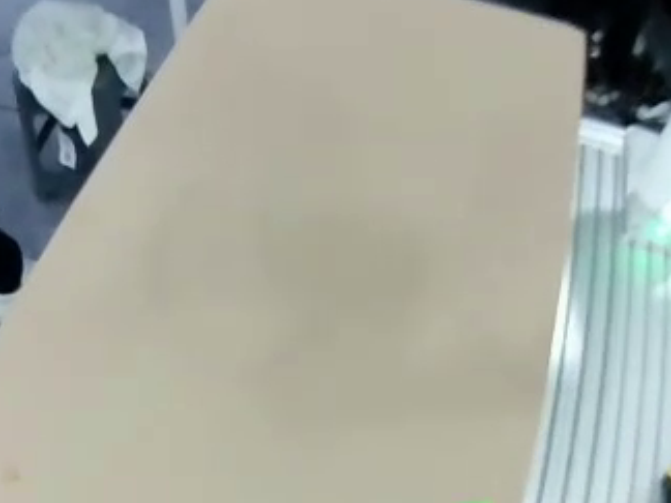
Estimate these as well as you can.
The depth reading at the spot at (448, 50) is 44 inches.
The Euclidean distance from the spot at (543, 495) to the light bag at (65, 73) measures 56 inches.
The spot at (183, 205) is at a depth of 36 inches.
